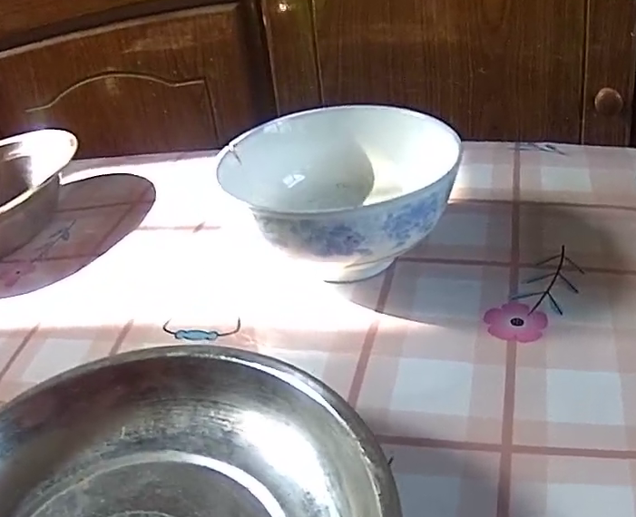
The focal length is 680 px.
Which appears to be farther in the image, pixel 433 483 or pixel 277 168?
pixel 277 168

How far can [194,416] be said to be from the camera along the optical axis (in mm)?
223

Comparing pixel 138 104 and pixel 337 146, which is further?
pixel 138 104

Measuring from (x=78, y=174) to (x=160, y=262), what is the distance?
211 mm

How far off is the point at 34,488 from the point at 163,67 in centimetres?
60.6

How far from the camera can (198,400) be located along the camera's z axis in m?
0.22

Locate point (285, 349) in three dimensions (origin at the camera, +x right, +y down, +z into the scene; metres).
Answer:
(-0.016, 0.043, 0.324)

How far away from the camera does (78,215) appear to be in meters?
0.50

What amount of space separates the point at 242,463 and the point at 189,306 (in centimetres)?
16.9

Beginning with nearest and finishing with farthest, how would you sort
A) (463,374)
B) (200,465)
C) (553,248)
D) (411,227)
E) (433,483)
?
(200,465) → (433,483) → (463,374) → (411,227) → (553,248)

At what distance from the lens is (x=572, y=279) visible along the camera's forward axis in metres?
0.34

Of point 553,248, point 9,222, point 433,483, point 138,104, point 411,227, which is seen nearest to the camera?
point 433,483

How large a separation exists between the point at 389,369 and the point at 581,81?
444 millimetres

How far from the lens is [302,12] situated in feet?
2.16

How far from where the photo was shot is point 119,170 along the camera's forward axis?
21.86 inches

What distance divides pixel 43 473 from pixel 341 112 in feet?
0.90

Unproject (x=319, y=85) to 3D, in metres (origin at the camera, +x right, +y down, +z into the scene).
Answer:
(-0.001, -0.181, 0.694)

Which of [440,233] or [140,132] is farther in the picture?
[140,132]

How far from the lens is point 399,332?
12.77 inches

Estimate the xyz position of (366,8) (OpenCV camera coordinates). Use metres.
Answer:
(0.042, -0.249, 0.639)

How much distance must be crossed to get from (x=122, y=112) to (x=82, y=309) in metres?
0.46

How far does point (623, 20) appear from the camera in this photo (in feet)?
1.87

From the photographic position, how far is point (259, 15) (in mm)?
698
